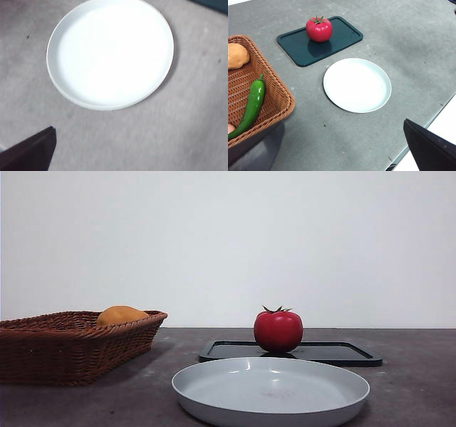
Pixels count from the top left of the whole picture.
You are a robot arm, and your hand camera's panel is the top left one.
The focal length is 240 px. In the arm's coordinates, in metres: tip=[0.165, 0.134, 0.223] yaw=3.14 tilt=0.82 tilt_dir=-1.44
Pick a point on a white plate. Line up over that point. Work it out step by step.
White plate: at (109, 52)
Spot straight below the gripper: (165, 167)
Offset right in the image ≈ -0.078 m
Offset up in the image ≈ 0.161 m
Image right, in the arm's axes = (cos(yaw), sin(yaw)) = (cos(3.14), sin(3.14)) = (-1.000, 0.002)
Image up, in the arm's axes = (-sin(yaw), cos(yaw)) = (-0.002, -1.000)
Move = offset right × image right + offset up × image up = -0.078 × (-1.000, 0.002) + 0.161 × (-0.002, -1.000) = (0.078, -0.161) m
Target = tip + move = (0.165, 0.134) + (0.078, -0.161) = (0.243, -0.027) m
Length of the move = √(0.078² + (-0.161)²) = 0.179 m
Lined up before moving (within 0.02 m)? 0.179 ≥ 0.02, so no
